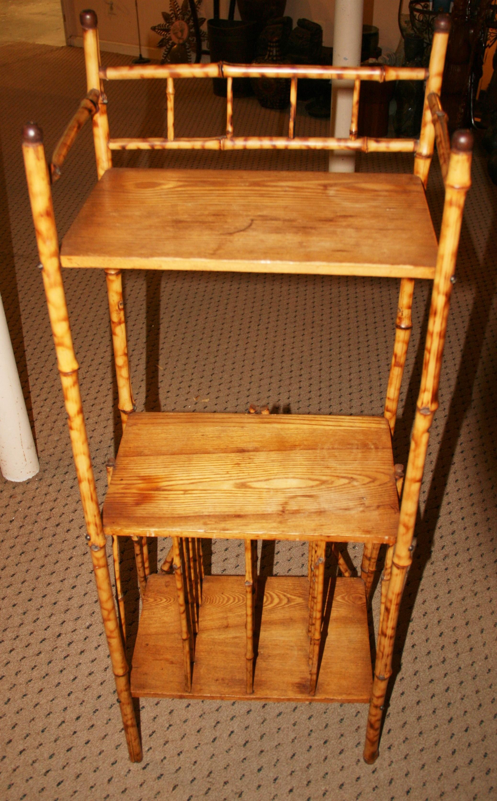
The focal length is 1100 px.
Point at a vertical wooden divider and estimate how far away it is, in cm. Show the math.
Pixel: (182, 610)
Endpoints: (174, 536), (189, 690)
Apparent size = sqrt((189 - 174)^2 + (690 - 536)^2) = 155 px
Real size: about 22.4 cm
Depth = focal length * real size / apparent size = 1100 * 22.4 / 155 = 159.0 cm
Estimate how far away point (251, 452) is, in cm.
159.8
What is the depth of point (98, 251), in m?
1.332
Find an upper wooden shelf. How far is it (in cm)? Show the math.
Pixel: (256, 222)
Endpoints: (74, 222), (432, 225)
Apparent size = sqrt((432 - 74)^2 + (225 - 222)^2) = 358 px
Real size: about 45.6 cm
Depth = focal length * real size / apparent size = 1100 * 45.6 / 358 = 140.1 cm
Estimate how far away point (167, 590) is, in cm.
187.0
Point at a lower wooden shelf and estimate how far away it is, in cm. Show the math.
Pixel: (270, 645)
Endpoints: (136, 642), (366, 642)
Apparent size = 366 - 136 = 230 px
Real size: about 37.1 cm
Depth = focal length * real size / apparent size = 1100 * 37.1 / 230 = 177.4 cm
